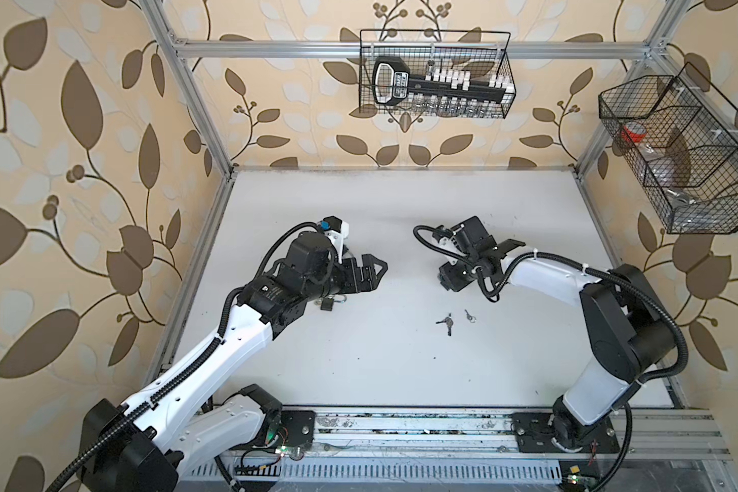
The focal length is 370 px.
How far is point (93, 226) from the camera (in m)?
0.712
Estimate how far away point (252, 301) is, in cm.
53.7
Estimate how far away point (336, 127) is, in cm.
114.3
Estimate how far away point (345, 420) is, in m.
0.770
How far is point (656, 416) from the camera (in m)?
0.782
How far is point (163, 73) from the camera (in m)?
0.942
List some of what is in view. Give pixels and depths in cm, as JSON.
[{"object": "back wire basket black", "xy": [403, 74], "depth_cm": 84.0}, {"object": "aluminium base rail", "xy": [383, 433], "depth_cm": 76.0}, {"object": "side wire basket black", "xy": [704, 169], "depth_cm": 74.3}, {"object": "black tool rack with sockets", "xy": [440, 91], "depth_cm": 86.7}, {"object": "red cap in basket", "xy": [633, 132], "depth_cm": 89.3}]
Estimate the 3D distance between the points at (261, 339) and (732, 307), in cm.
87.9
